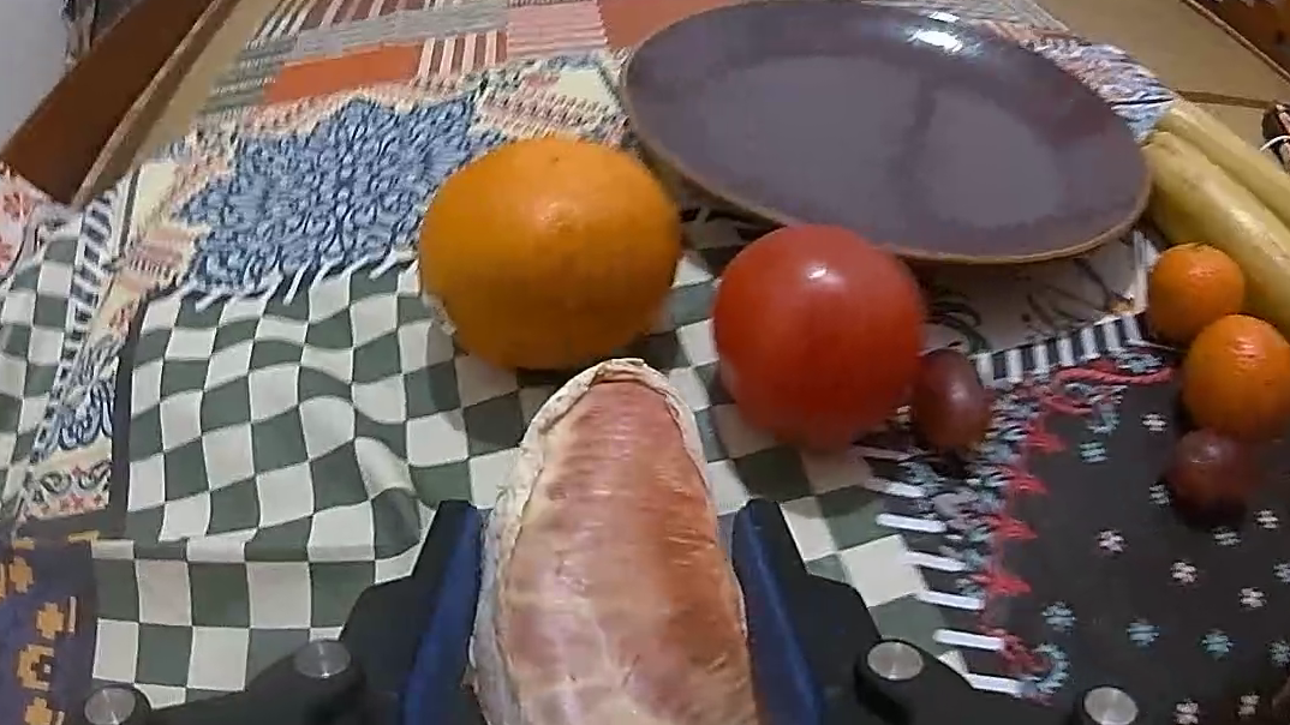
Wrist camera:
So how far is the orange at 548,245 from the patterned cloth at 133,433? Tell me briefly. Roughly 5.1in.
the orange at 548,245, width
Tell me briefly. It's about 2.3in across.
So how far away from us is the orange at 548,245 in this picture? Tell me briefly. That's 6.1in.
Say the depth of the patterned cloth at 133,433. Tell me briefly. Roughly 6.7in.
